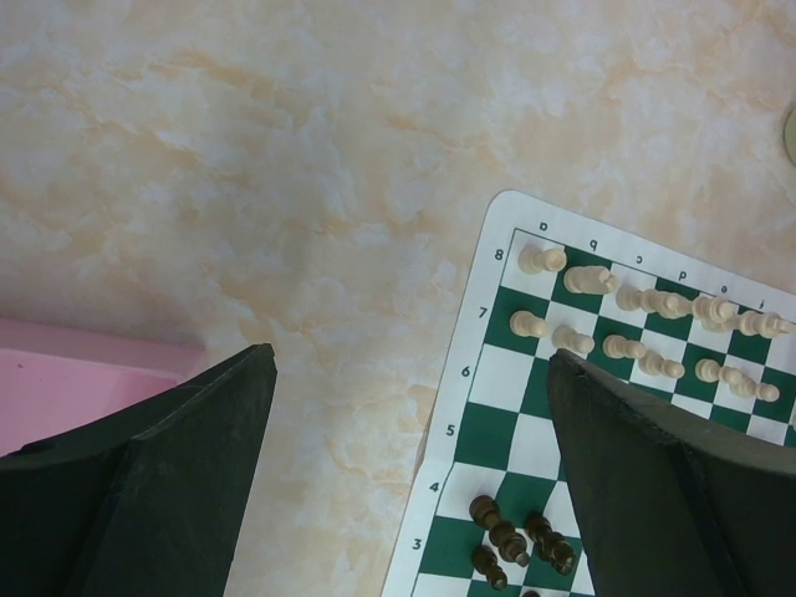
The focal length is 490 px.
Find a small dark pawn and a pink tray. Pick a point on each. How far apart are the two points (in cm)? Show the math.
Small dark pawn: at (556, 552), depth ≈ 28.2 cm
Pink tray: at (65, 378), depth ≈ 24.4 cm
Difference in the image plane ≈ 28.3 cm
Depth difference = 28.2 - 24.4 = 3.8 cm
Distance = √(difference in the image plane² + depth difference²) = √(28.3² + 3.8²) = 28.6 cm
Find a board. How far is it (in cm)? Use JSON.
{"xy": [490, 442], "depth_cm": 30.4}
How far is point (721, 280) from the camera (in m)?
0.342
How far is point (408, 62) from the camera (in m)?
0.281
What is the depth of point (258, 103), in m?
0.263
